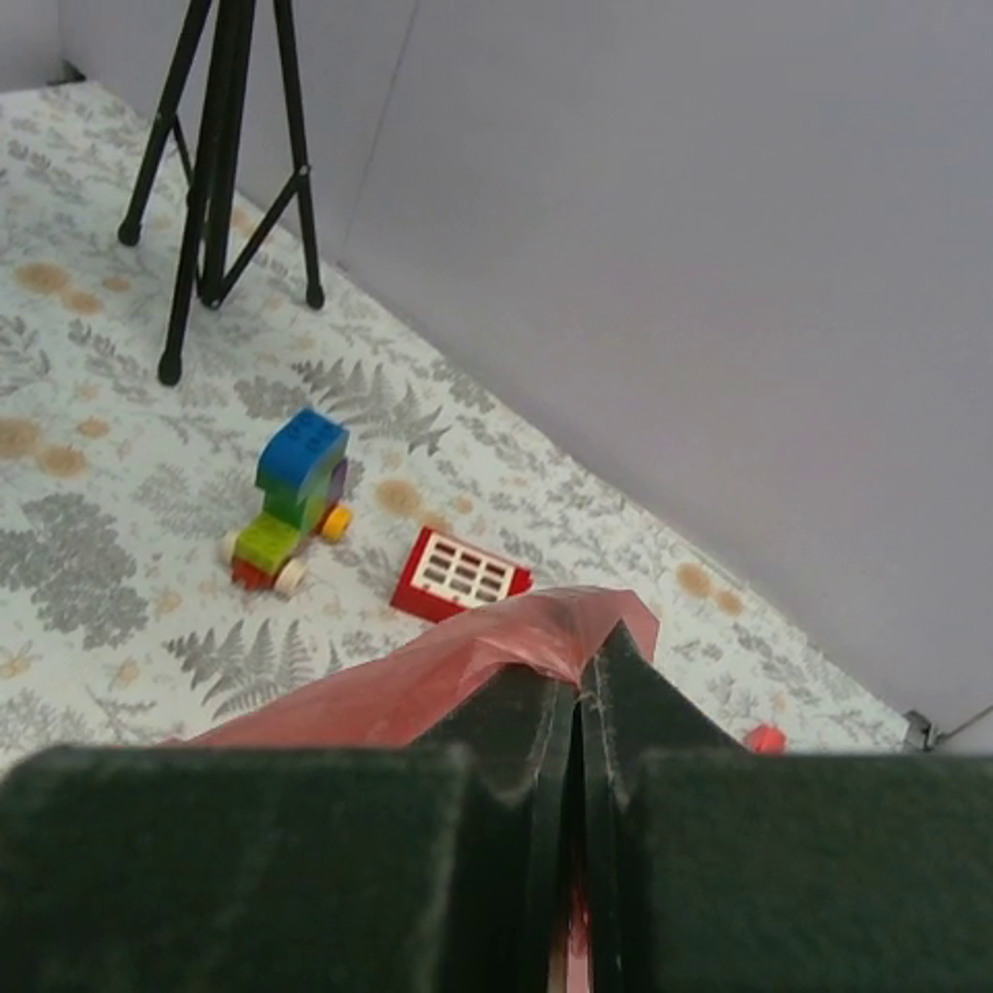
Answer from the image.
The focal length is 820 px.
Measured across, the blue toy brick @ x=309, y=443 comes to 36 millimetres.
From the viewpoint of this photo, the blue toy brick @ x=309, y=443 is 540 millimetres away.
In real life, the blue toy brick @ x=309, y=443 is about 57 millimetres long.
